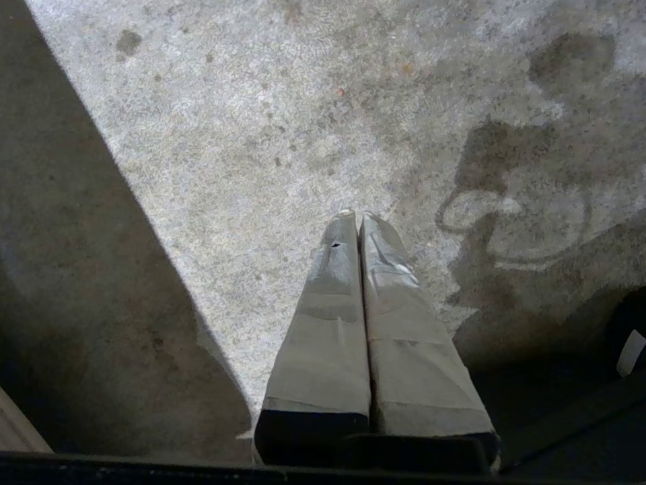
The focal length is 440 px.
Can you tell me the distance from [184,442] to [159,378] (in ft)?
0.361

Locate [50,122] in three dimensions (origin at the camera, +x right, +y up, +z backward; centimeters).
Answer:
(-27.2, 12.0, -42.9)

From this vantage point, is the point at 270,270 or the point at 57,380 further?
the point at 57,380

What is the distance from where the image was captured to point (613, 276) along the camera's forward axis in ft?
1.528

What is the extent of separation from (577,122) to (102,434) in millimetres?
676

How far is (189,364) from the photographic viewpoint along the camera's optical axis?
1.748ft

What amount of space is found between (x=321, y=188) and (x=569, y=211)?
24.9 centimetres

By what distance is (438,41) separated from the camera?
38.5 cm

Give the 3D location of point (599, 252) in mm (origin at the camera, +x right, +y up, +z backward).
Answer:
(286, -11, -456)

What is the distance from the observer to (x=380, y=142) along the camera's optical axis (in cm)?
42.1

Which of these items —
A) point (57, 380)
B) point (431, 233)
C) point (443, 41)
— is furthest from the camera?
point (57, 380)

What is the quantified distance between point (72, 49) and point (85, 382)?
15.58 inches

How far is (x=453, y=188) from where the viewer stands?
0.436 meters

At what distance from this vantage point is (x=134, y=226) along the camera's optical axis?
467mm

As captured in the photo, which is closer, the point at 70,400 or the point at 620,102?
the point at 620,102

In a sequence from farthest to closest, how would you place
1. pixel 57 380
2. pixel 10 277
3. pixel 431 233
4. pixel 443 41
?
pixel 57 380, pixel 10 277, pixel 431 233, pixel 443 41

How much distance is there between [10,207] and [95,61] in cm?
19.2

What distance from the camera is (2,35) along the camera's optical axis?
40.1cm

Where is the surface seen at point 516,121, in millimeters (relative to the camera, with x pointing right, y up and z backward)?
(179, 112, -409)

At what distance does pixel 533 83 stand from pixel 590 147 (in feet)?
0.279

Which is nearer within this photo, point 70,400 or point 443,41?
point 443,41

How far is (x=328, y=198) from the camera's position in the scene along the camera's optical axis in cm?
44.4

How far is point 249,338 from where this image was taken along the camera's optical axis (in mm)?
514
